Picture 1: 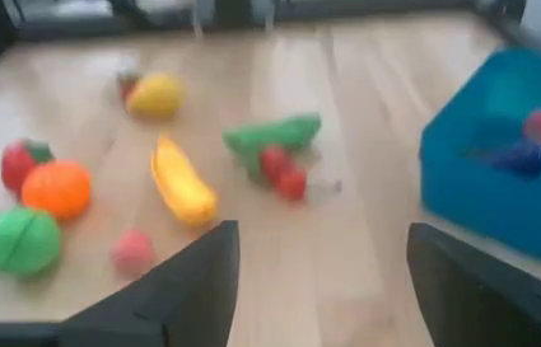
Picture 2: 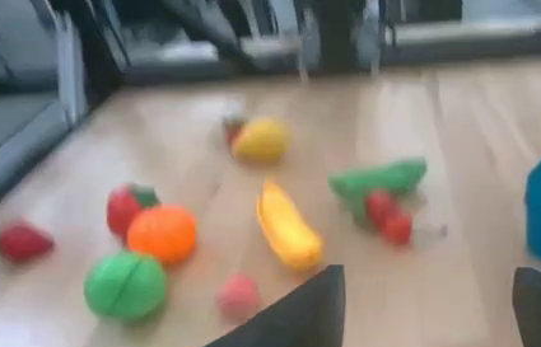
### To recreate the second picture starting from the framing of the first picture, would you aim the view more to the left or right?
left

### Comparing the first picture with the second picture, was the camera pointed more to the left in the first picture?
no

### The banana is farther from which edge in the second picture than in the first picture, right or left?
left

